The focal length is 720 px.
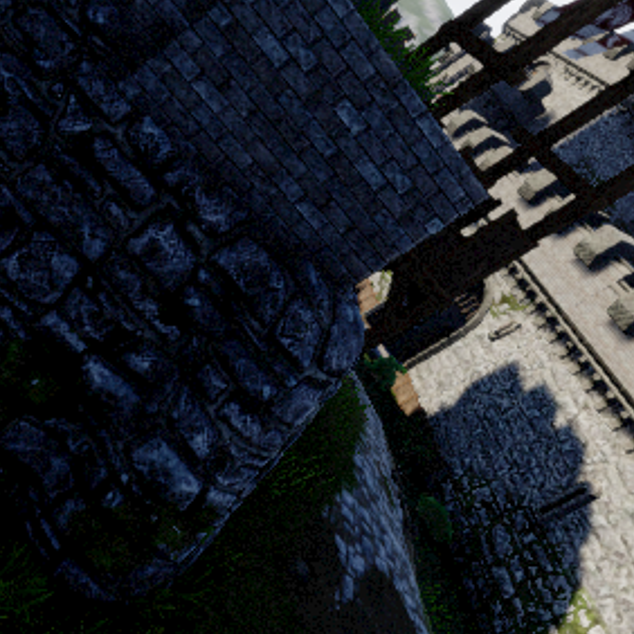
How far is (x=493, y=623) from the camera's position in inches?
1090

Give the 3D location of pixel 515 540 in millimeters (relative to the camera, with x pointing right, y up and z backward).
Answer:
(6632, -7497, -28972)

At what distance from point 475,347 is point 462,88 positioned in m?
22.5

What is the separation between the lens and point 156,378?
26.4 feet

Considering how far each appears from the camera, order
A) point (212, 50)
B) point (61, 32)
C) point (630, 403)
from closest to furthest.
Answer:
point (61, 32)
point (212, 50)
point (630, 403)

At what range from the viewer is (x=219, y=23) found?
6.33 meters

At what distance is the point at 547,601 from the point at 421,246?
16.0 metres

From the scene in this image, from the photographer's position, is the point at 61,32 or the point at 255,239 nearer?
the point at 61,32

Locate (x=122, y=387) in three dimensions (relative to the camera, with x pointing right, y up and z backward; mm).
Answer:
(-2172, -745, -7924)

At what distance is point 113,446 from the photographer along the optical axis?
26.8 ft

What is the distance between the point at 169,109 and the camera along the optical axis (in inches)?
266

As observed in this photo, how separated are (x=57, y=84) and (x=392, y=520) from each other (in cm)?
1170

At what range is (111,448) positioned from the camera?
815 cm

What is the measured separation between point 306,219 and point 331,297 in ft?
3.18

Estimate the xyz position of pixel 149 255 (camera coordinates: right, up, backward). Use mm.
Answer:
(-1767, 656, -7331)

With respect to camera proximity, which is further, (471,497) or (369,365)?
(369,365)

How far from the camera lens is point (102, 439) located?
8171 millimetres

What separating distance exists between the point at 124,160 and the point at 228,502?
13.9ft

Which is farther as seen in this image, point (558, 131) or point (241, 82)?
point (558, 131)

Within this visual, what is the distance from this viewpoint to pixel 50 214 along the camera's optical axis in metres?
6.87

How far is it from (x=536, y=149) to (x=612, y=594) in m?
15.3

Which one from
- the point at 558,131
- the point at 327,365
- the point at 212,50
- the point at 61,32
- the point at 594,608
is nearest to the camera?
the point at 61,32

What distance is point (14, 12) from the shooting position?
588 cm
